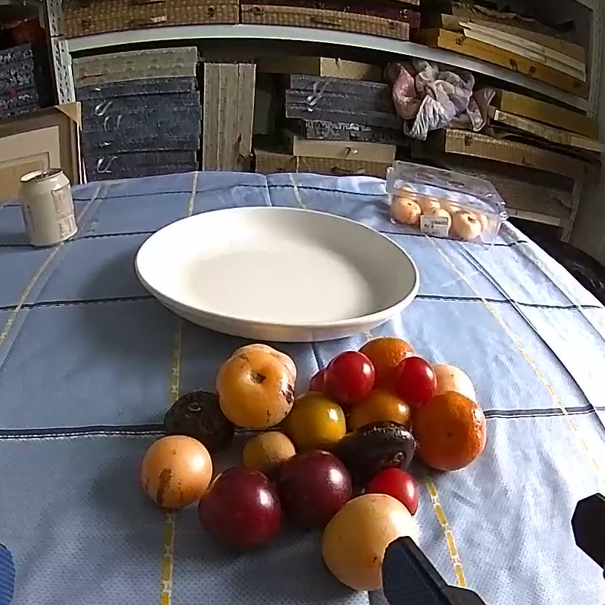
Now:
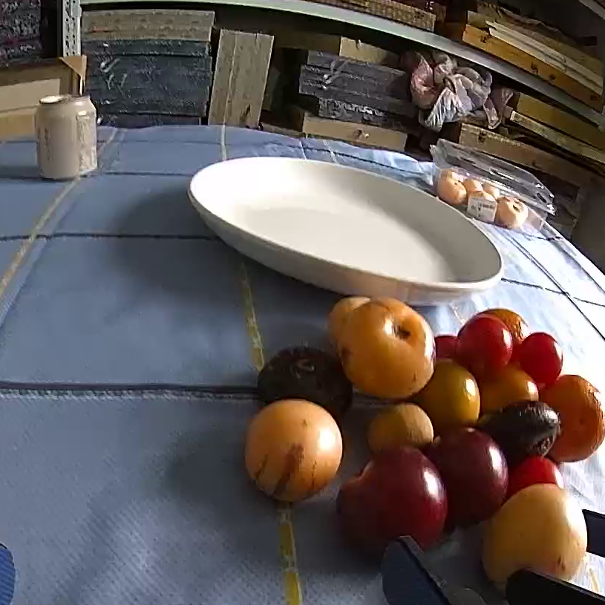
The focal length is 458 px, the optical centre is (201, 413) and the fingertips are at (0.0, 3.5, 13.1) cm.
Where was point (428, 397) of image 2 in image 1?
[290, 425]
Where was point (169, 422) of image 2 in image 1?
[100, 454]
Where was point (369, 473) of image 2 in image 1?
[214, 490]
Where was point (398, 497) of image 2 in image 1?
[233, 508]
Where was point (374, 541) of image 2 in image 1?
[219, 536]
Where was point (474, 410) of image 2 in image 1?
[337, 432]
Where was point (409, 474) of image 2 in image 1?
[243, 491]
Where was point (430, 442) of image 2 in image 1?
[284, 462]
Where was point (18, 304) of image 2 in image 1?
[5, 368]
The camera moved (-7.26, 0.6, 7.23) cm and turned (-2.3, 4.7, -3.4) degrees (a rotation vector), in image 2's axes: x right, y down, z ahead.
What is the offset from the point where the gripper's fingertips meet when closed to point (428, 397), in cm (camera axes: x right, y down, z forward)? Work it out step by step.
Same point in image 1: (290, 425)
Lens distortion: too large to triangulate
Depth: about 19.1 cm
Right of the camera: about 10.4 cm
Down from the camera: about -0.7 cm
From the fingertips = (right, down, depth) - fingertips = (10.4, -0.7, 19.1) - (0.0, 3.5, 13.1) = (10.4, -4.2, 6.0) cm
Between the fingers? no
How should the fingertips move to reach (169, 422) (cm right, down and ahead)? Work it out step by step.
Same point in image 1: (100, 454)
Lens distortion: small
Corrected for the turn = (100, 454) rotated by (2.3, -4.7, 3.4) degrees = (58, 429)
Shift in x = 58 - 169 = -111 px
Pixels from centre = 58 - 201 = -143 px
Depth = (focal length * move right - pixels from centre * move ahead) / shift = (458 * (-7.26) - (-143) * 7.23) / (-111) = (-3325.08 - (-1033.89)) / (-111) = -2291.19 / (-111) = 20.6 cm
Right of the camera = (x - centre x) * depth / focal length = (169 - 201) * 20.6 / 458 = -1.4 cm
Down from the camera = (y - centre y) * depth / focal length = (422 - 413) * 20.6 / 458 = 0.4 cm
From the fingertips = (right, down, depth) - fingertips = (-1.4, 0.4, 20.6) - (0.0, 3.5, 13.1) = (-1.4, -3.1, 7.5) cm
Between the fingers? no
